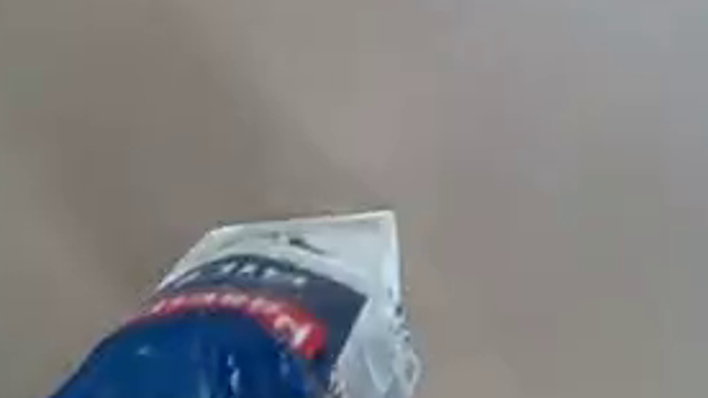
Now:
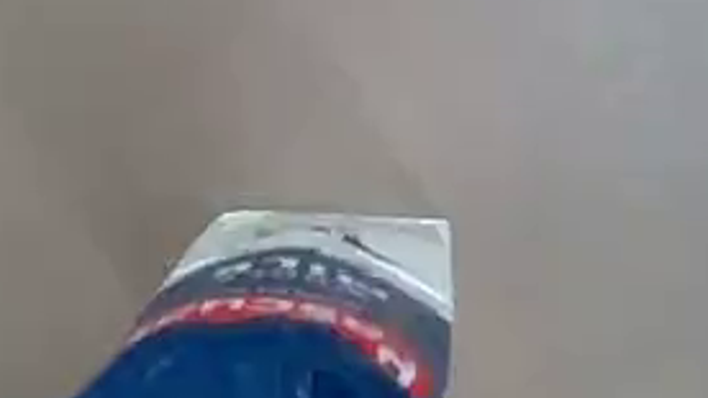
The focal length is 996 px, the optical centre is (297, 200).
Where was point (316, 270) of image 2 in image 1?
[247, 270]
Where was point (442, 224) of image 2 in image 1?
[386, 215]
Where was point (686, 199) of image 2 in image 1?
[588, 165]
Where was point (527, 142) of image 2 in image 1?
[449, 137]
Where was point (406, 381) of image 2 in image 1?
[299, 338]
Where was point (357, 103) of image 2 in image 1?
[305, 126]
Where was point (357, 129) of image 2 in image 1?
[308, 147]
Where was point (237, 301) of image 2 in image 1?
[179, 298]
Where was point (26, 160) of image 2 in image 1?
[44, 211]
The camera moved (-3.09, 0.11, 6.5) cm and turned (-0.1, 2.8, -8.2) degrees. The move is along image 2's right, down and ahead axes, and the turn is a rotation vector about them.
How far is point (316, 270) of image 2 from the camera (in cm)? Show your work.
Same point in image 1: (247, 270)
Lens distortion: small
Without the rotation = (247, 270) rotated by (0.1, -2.8, 8.2) degrees = (189, 257)
Parallax in x = 189 - 316 = -127 px
Pixels from centre = 189 - 297 = -108 px
Depth = (focal length * move right - pixels from centre * move ahead) / parallax = (996 * (-3.09) - (-108) * 6.5) / (-127) = (-3077.64 - (-702)) / (-127) = -2375.64 / (-127) = 18.7 cm
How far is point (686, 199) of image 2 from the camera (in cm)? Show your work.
Same point in image 1: (588, 165)
Lens distortion: small
Without the rotation = (588, 165) rotated by (0.1, -2.8, 8.2) degrees = (538, 202)
Parallax in x = 538 - 686 = -148 px
Pixels from centre = 538 - 297 = 241 px
Depth = (focal length * move right - pixels from centre * move ahead) / parallax = (996 * (-3.09) - 241 * 6.5) / (-148) = (-3077.64 - 1566.5) / (-148) = -4644.14 / (-148) = 31.4 cm
